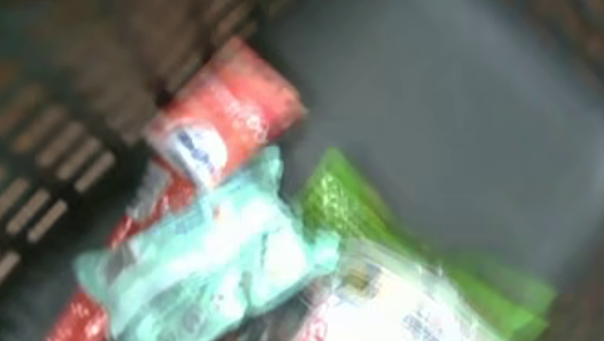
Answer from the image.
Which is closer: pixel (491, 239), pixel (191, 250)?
pixel (191, 250)
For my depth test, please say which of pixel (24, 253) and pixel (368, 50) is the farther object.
pixel (368, 50)
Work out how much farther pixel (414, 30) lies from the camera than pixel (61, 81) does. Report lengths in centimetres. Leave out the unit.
13.4
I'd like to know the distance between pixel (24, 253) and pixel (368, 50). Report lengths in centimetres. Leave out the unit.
22.4
